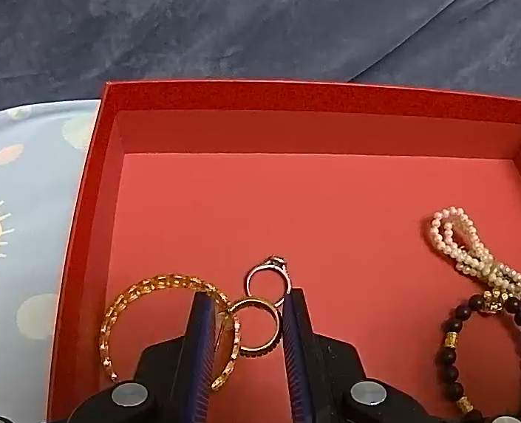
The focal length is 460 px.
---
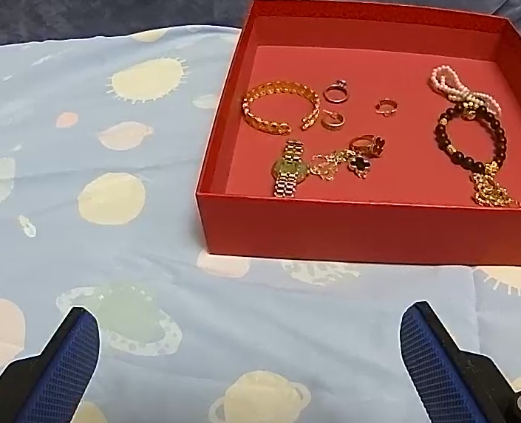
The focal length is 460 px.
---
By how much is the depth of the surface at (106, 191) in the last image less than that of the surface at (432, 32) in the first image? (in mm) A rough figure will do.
343 mm.

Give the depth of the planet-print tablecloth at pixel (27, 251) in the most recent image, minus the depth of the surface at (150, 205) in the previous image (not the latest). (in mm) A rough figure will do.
39 mm.

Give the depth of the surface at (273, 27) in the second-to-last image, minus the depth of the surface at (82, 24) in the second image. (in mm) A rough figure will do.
-220 mm.

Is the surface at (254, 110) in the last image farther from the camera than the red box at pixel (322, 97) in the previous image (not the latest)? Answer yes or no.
Yes.

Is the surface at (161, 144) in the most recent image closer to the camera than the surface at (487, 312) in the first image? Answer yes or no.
No.

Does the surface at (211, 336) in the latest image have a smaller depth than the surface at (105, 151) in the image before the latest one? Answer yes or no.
No.

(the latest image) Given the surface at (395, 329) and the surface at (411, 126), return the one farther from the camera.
The surface at (411, 126).

